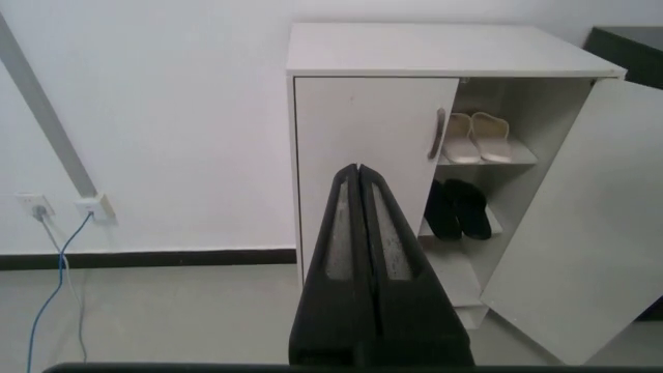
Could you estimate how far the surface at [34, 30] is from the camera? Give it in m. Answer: In camera coordinates, the surface at [34, 30] has a depth of 0.695 meters.
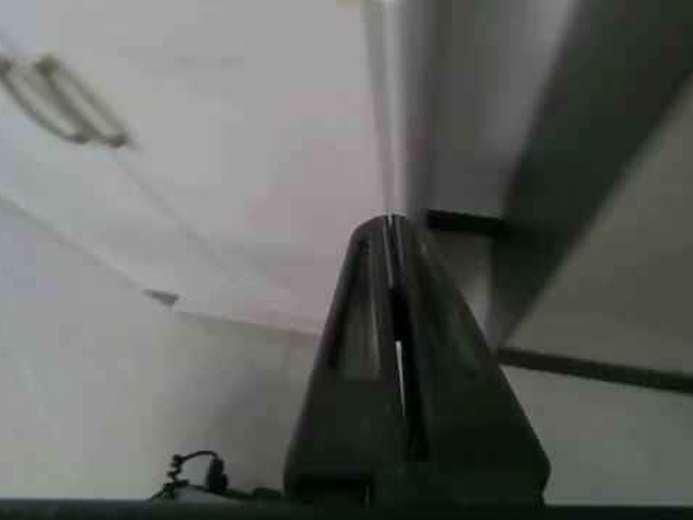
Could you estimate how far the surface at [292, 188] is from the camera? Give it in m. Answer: In camera coordinates, the surface at [292, 188] has a depth of 0.465 meters.
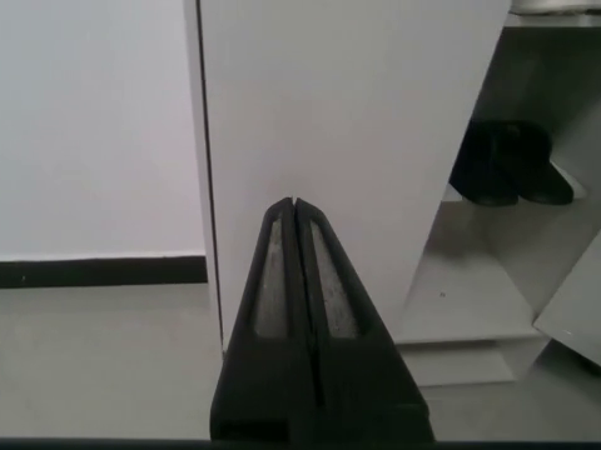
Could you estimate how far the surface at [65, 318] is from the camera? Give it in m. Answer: In camera coordinates, the surface at [65, 318] has a depth of 0.769 meters.
